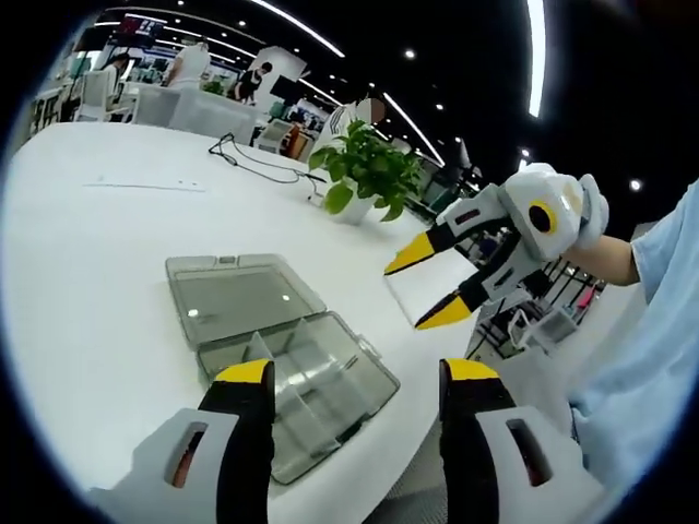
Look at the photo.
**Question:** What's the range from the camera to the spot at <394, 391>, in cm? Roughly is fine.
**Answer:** 20 cm

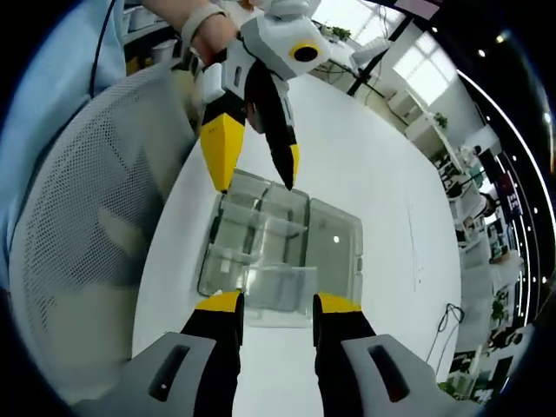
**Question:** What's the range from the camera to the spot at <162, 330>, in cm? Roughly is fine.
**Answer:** 16 cm

